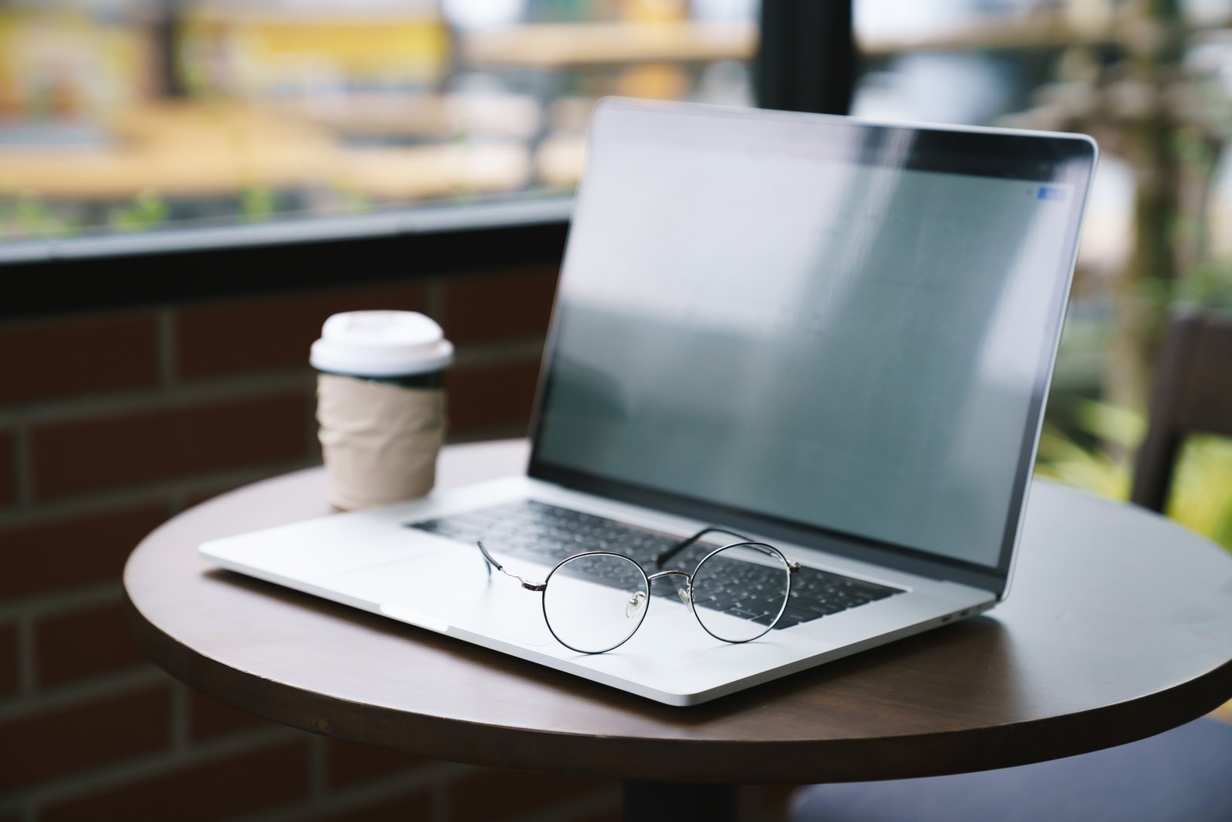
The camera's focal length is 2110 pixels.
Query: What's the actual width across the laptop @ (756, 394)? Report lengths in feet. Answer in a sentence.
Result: I'd say 1.1 ft.
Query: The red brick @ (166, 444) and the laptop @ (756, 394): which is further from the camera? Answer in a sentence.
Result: That's the red brick.
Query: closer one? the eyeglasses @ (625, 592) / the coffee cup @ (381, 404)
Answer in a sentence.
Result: The eyeglasses is in front.
